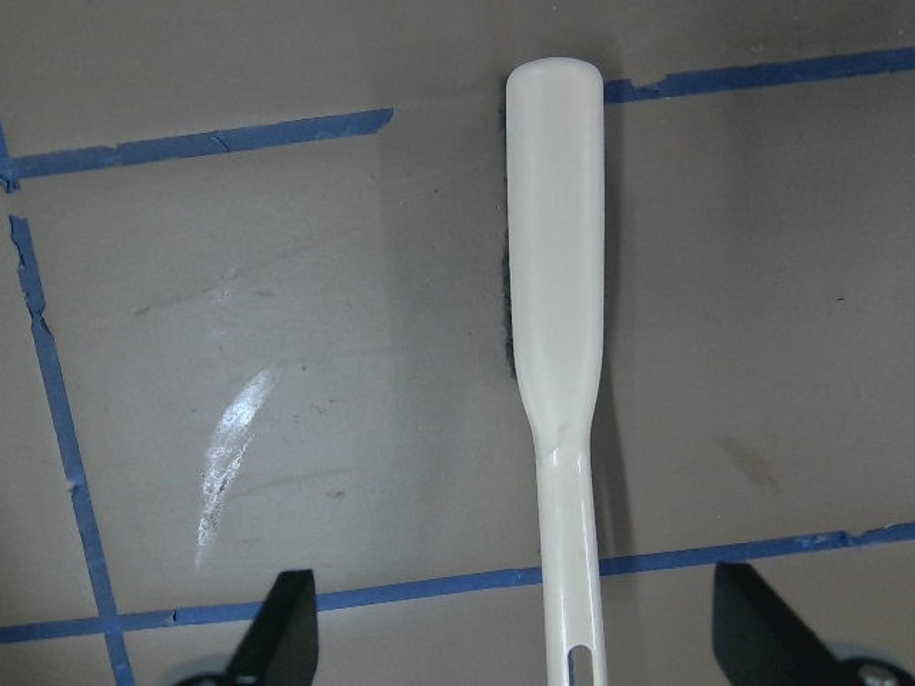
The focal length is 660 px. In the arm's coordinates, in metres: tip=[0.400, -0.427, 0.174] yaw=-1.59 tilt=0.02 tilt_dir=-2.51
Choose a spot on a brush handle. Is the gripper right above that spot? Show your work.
Brush handle: pixel (554, 96)
Going straight down, the gripper lands at: (481, 413)
Offset right in the image ≈ 0.029 m
Offset up in the image ≈ 0.140 m
Image right, in the arm's axes = (cos(yaw), sin(yaw)) = (cos(-1.59), sin(-1.59)) = (-0.019, -1.000)
Image up, in the arm's axes = (-sin(yaw), cos(yaw)) = (1.000, -0.019)
Move = offset right × image right + offset up × image up = 0.029 × (-0.019, -1.000) + 0.140 × (1.000, -0.019) = (0.139, -0.032) m
Goal = tip + move = (0.400, -0.427) + (0.139, -0.032) = (0.539, -0.459) m
Distance to move = √(0.139² + (-0.032)²) = 0.143 m
Lined up (within 0.02 m)? 0.143 ≥ 0.02, so no
